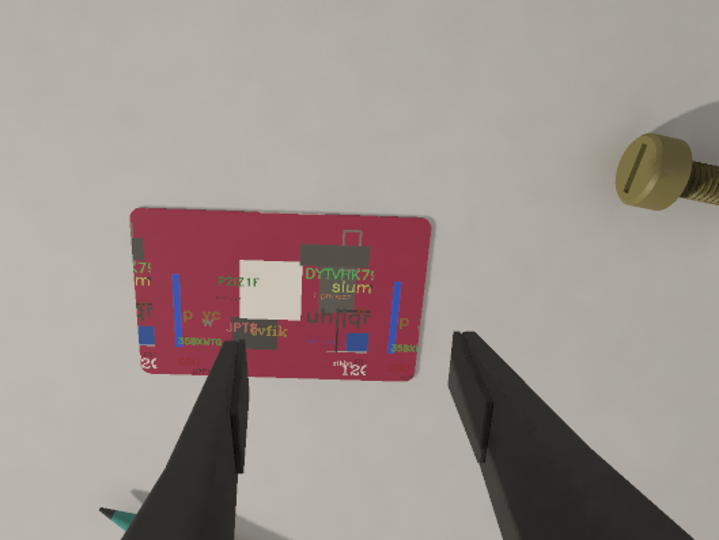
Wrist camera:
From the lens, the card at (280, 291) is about 17.8 cm away.
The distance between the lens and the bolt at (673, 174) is 15.5 cm.
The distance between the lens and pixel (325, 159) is 16.6 cm.
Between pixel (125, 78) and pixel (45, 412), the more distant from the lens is pixel (45, 412).
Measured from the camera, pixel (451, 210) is 17.4 cm away.
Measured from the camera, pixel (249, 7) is 15.0 cm away.
